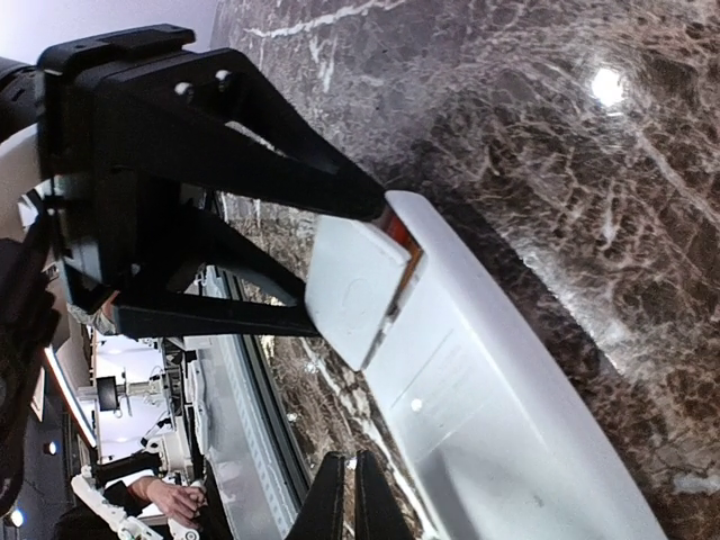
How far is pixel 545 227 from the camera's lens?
0.08 m

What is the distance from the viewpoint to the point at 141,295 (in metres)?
0.12

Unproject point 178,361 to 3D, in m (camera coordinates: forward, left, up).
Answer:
(3.405, 1.647, -0.874)

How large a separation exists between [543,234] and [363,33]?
4.52 inches

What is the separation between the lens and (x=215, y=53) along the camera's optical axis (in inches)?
4.10

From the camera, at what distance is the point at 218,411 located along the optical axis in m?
0.48

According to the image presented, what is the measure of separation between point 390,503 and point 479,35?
11.8 cm

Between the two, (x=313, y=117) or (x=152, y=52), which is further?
(x=313, y=117)

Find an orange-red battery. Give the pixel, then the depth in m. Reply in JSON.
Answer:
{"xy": [397, 231], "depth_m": 0.103}

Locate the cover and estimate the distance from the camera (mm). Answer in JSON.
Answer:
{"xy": [354, 287], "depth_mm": 112}

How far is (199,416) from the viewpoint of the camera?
55.2 cm

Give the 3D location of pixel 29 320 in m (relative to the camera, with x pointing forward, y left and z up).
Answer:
(0.065, 0.071, -0.011)

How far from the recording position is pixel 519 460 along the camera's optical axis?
0.07 metres

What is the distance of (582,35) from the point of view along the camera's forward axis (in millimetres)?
64

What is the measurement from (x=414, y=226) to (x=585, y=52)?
0.06 meters

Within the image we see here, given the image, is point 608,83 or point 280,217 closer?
point 608,83

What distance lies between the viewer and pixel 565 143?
0.242 ft

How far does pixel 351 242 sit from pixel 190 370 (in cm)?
58.9

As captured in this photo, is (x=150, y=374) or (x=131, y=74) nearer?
(x=131, y=74)
